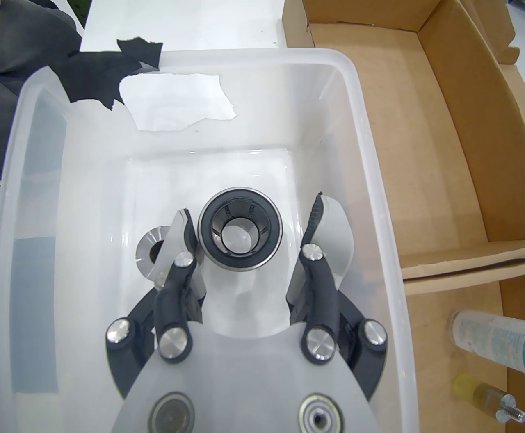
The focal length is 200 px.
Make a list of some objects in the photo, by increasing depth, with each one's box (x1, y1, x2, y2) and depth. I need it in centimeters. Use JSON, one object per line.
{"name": "black tape", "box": [50, 38, 162, 109], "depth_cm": 11.1}
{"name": "silver metal ring", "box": [135, 226, 170, 281], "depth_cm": 13.0}
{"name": "clear plastic bin", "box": [0, 49, 418, 433], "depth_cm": 15.5}

